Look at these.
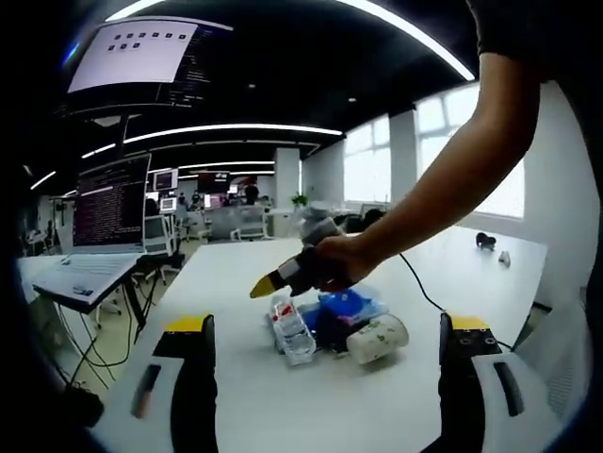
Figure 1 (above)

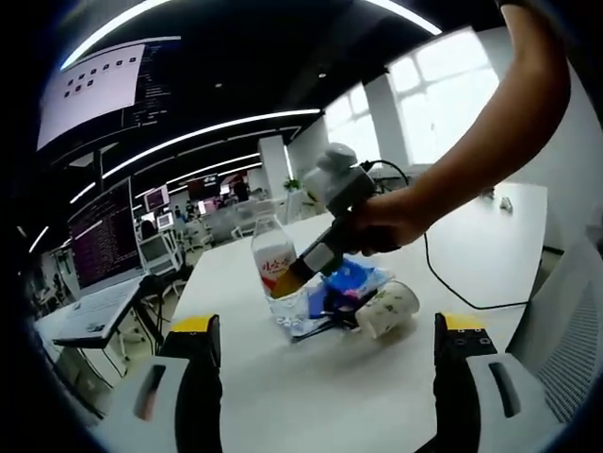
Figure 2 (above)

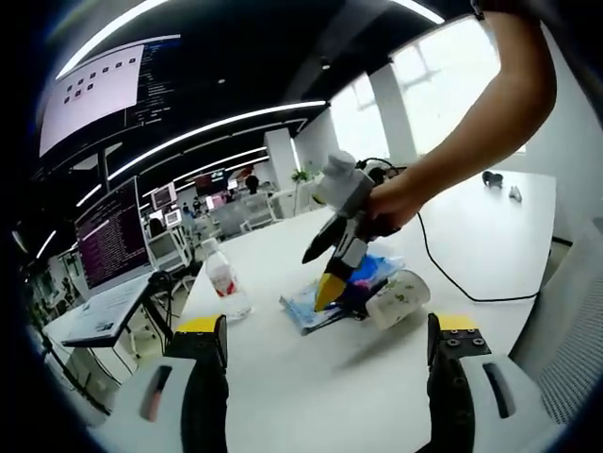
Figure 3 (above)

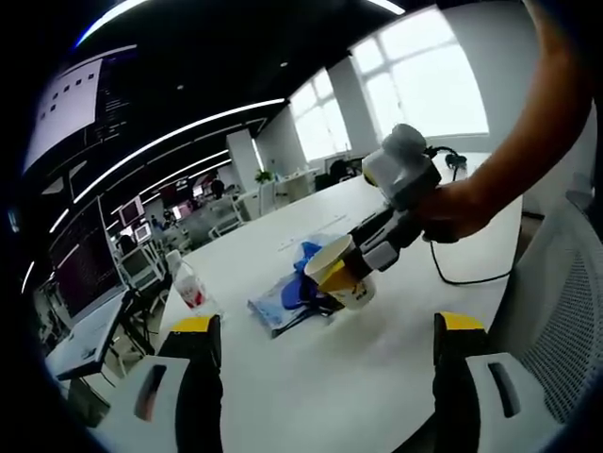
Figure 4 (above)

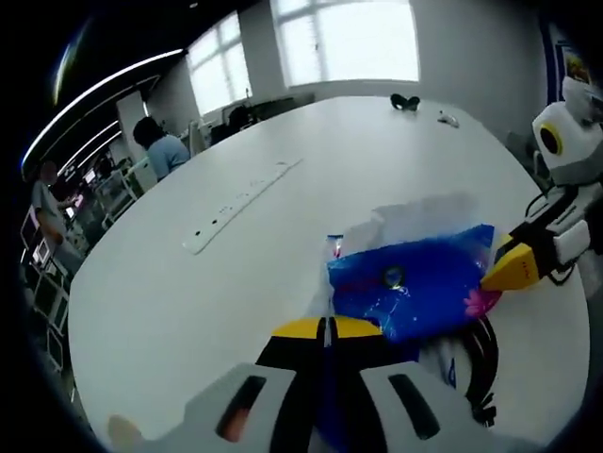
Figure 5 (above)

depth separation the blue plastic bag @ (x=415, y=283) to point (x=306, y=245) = 0.104 m.
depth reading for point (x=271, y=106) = 2.092 m.
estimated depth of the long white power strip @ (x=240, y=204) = 0.311 m.
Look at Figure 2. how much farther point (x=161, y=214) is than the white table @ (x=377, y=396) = 2.470 m.
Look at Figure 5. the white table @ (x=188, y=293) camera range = 0.189 m.
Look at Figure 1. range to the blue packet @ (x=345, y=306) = 0.386 m.
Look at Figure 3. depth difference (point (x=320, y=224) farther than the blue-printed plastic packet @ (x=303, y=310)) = 0.559 m.
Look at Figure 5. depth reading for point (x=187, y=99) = 2.875 m.
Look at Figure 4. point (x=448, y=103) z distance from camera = 1.642 m.
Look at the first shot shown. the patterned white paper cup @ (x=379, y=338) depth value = 0.260 m.
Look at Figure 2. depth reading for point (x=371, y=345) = 0.260 m.
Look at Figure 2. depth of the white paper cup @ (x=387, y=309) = 0.259 m.
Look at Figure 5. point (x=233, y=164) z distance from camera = 0.473 m.
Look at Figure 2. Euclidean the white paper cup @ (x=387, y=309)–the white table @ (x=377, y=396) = 0.126 m.
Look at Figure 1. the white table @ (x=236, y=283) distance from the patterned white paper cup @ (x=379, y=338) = 0.469 m.
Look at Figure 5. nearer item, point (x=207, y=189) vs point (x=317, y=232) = Point (x=317, y=232).
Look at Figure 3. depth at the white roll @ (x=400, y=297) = 0.256 m.
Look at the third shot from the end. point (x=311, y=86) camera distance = 3.338 m.
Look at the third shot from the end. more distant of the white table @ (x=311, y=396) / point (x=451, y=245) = Point (x=451, y=245).
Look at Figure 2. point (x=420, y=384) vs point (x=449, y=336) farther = Point (x=420, y=384).
